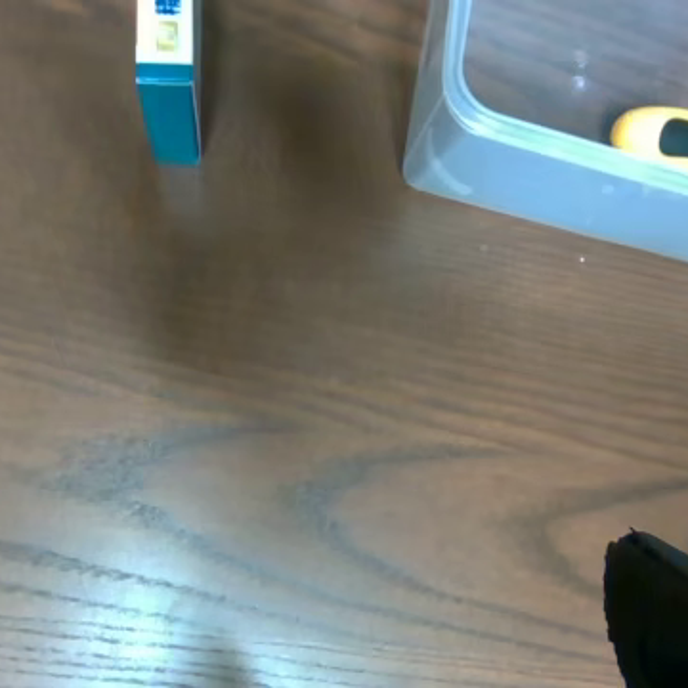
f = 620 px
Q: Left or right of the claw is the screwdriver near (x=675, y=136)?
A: Right.
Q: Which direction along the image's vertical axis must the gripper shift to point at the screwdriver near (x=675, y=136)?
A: Up.
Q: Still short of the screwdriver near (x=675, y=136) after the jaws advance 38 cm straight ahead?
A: Nope.
